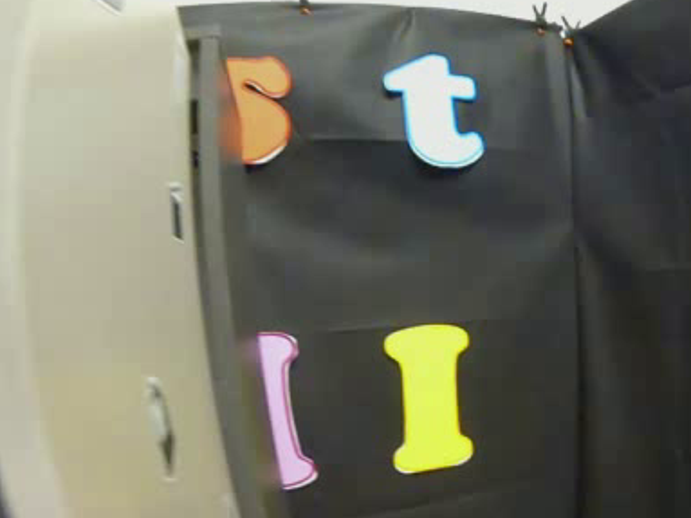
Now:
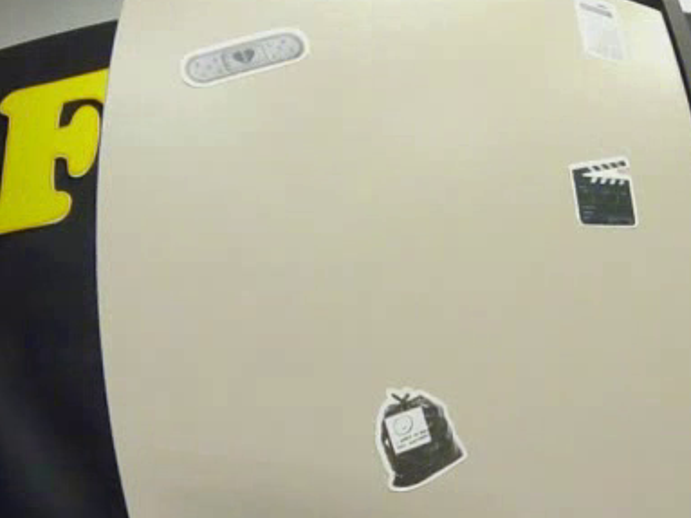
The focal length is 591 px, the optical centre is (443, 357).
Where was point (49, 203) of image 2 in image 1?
out of view
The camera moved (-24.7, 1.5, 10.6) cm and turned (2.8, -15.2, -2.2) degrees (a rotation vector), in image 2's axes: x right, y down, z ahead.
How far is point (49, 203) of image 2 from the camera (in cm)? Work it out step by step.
Match in image 1: out of view, so can't triangulate
Depth ≈ 74.6 cm
